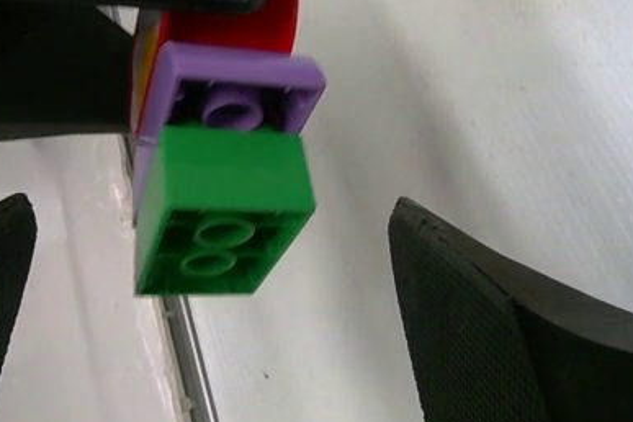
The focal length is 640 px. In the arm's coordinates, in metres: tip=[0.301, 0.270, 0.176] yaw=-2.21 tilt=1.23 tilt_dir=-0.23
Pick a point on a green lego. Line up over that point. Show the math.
Green lego: at (221, 205)
Where the gripper would land: (210, 211)
Offset right in the image ≈ 0.018 m
Offset up in the image ≈ 0.001 m
Image right, in the arm's axes = (cos(yaw), sin(yaw)) = (cos(-2.21), sin(-2.21)) = (-0.597, -0.803)
Image up, in the arm's axes = (-sin(yaw), cos(yaw)) = (0.803, -0.597)
Move = offset right × image right + offset up × image up = 0.018 × (-0.597, -0.803) + 0.001 × (0.803, -0.597) = (-0.010, -0.015) m
New position = tip + move = (0.301, 0.270) + (-0.010, -0.015) = (0.291, 0.255) m
Distance to move = √((-0.010)² + (-0.015)²) = 0.018 m
Lined up before moving (within 0.02 m)? 0.018 < 0.02, so yes
